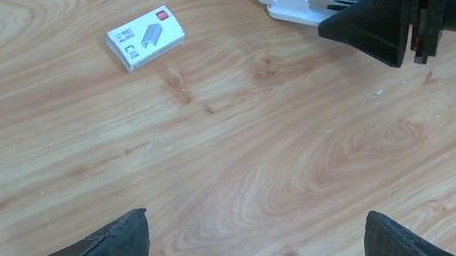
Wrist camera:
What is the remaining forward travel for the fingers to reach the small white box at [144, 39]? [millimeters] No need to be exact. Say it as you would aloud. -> two hundred eleven millimetres
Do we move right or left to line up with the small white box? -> left
